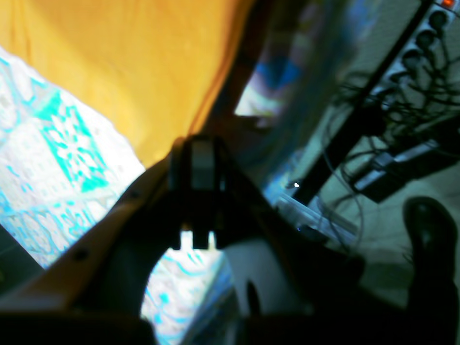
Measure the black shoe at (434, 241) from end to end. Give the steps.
True size ≈ 23.6 cm
Endpoints: (424, 197), (442, 276)
Size in the image = √((442 - 424)² + (276 - 197)²) = 81 px
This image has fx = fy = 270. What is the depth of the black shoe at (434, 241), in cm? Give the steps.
Distance from the camera = focal length · true size / size in the image = 270 · 23.6 / 81 = 78.7 cm
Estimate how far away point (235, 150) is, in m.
0.123
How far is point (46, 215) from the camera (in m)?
0.365
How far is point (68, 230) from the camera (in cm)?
34.1
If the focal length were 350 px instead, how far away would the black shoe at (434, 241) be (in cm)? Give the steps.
Distance from the camera = focal length · true size / size in the image = 350 · 23.6 / 81 = 102.0 cm
